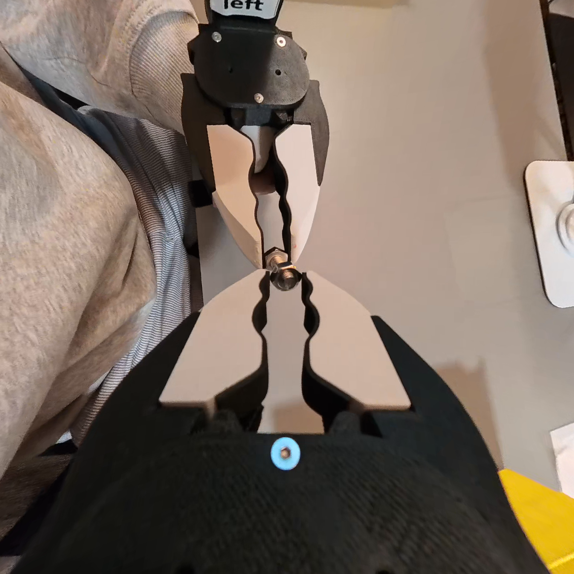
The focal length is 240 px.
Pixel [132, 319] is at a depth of 24.9 cm.
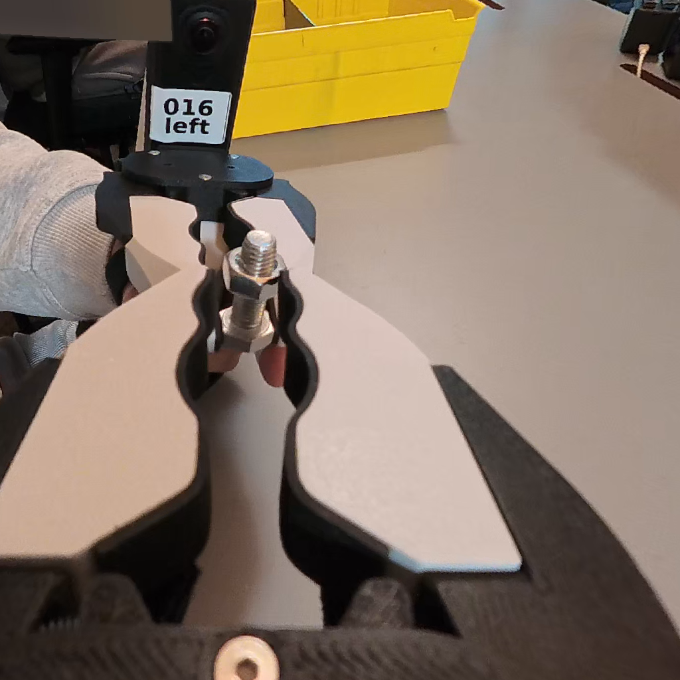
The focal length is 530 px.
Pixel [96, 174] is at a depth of 28.9 cm.
